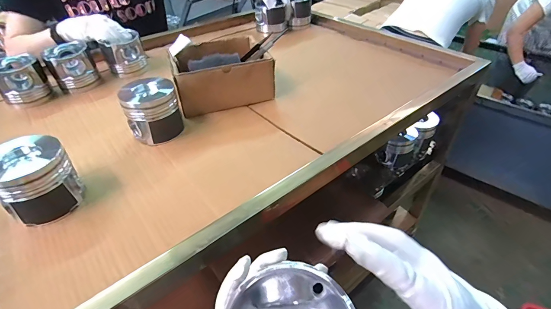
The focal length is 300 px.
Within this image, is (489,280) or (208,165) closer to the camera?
(208,165)

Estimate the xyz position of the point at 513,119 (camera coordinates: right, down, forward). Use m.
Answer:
(1.090, -0.161, 1.382)

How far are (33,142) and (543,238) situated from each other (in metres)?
2.147

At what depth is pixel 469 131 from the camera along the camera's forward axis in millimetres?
1513

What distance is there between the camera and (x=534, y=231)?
5.306ft

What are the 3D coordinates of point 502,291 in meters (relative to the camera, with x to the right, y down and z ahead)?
(1.038, 0.627, 1.379)

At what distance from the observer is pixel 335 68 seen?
34.73 inches

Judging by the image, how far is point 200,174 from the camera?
0.479m

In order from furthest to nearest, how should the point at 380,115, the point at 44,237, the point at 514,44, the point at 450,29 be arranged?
the point at 514,44, the point at 450,29, the point at 380,115, the point at 44,237

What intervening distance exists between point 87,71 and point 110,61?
5.8cm

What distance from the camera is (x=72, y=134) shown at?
581mm

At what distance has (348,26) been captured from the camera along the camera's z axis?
3.019ft

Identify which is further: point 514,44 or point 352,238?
point 514,44

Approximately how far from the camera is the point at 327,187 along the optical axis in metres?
0.706

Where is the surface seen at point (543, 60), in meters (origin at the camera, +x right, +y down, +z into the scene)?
(1.546, -0.545, 1.740)

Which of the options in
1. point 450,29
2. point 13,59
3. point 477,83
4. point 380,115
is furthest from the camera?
point 450,29

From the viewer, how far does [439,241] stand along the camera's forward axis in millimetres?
1513

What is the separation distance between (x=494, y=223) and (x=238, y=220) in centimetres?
180.0

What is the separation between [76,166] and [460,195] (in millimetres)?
1861

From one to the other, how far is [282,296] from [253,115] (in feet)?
1.433

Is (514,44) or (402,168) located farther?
(514,44)

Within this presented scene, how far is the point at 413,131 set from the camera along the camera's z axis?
2.491ft

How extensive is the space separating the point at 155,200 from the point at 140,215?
1.19 inches
